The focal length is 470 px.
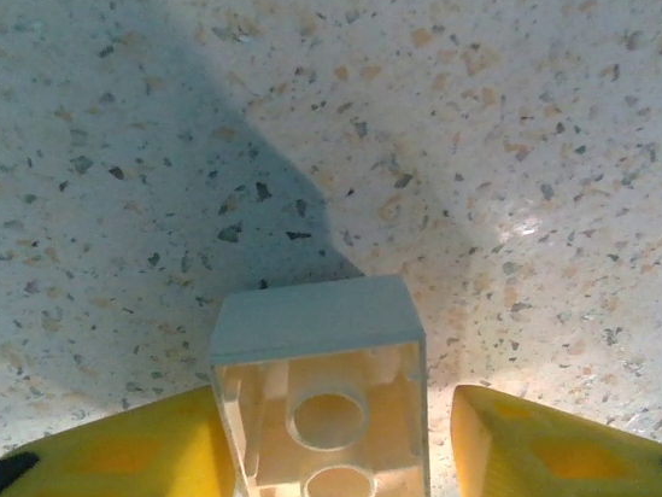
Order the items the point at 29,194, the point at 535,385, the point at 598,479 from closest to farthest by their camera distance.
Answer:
the point at 598,479
the point at 29,194
the point at 535,385

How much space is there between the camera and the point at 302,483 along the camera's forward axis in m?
0.082

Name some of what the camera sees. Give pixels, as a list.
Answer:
- cream brick (316, 358)

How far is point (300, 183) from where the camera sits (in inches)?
3.17

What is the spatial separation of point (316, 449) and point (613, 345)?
67 millimetres

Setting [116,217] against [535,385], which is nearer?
[116,217]

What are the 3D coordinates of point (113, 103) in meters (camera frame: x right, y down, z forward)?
(-0.034, -0.023, 0.074)

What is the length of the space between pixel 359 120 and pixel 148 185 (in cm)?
3.7

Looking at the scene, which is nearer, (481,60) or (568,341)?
(481,60)

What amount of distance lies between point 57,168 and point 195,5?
35 millimetres

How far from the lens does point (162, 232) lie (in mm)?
83

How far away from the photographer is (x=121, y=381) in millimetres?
97

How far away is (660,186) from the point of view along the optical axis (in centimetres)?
8.4

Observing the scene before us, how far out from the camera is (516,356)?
0.098 metres

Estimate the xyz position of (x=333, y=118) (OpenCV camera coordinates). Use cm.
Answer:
(0.0, -2.1, 7.6)

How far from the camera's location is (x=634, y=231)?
0.087m

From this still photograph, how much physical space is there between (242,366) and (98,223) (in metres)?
0.036

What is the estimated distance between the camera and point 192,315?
0.091 metres
